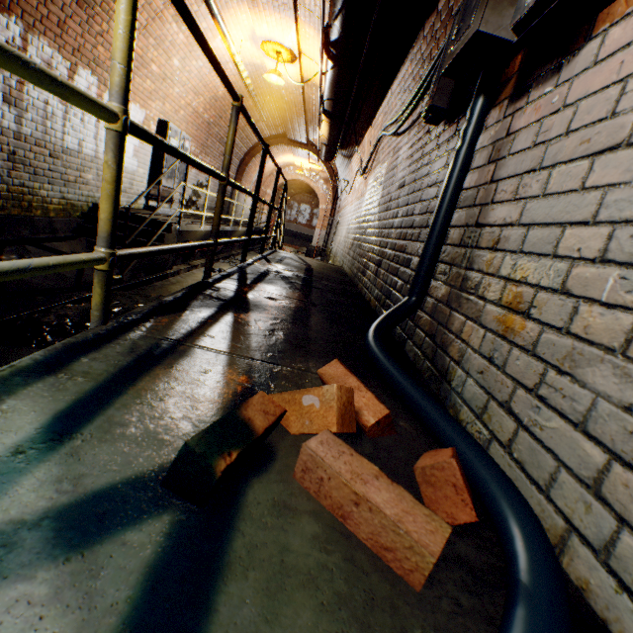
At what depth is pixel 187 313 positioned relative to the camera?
157 cm

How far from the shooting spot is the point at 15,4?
3.49m

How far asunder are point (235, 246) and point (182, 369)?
34.0 ft

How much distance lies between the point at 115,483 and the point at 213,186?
477 inches

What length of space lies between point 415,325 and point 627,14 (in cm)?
132

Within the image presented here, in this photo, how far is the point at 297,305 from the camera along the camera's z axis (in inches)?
91.0

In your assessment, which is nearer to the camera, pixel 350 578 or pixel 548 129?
pixel 350 578

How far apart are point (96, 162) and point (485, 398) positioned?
266 inches

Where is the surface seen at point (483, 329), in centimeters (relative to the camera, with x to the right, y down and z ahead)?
(61, 5, 117)

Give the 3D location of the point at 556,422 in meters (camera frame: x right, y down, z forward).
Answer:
(0.59, 0.26, 0.78)

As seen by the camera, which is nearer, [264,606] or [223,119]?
[264,606]

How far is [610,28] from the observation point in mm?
895

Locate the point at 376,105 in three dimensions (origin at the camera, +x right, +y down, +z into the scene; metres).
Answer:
(0.93, -3.27, 4.89)

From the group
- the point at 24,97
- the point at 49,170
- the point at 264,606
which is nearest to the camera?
the point at 264,606

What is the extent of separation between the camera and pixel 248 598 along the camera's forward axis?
475mm

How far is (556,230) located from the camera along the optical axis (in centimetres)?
93

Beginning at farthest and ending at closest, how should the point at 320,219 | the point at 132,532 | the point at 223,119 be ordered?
the point at 320,219 → the point at 223,119 → the point at 132,532

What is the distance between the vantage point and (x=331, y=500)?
0.66 metres

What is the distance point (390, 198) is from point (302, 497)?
3.20 m

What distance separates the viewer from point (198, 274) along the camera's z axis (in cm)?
686

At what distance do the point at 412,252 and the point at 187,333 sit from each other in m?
1.56

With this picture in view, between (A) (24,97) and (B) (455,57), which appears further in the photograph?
(A) (24,97)

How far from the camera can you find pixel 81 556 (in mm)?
472
